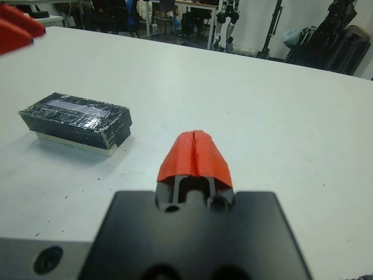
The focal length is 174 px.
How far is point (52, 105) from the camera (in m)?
0.204
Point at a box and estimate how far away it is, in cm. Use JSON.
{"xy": [76, 144], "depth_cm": 20.2}
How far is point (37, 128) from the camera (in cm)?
20.3
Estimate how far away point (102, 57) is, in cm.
46.0
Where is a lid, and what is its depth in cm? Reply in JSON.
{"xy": [74, 114], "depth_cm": 19.4}
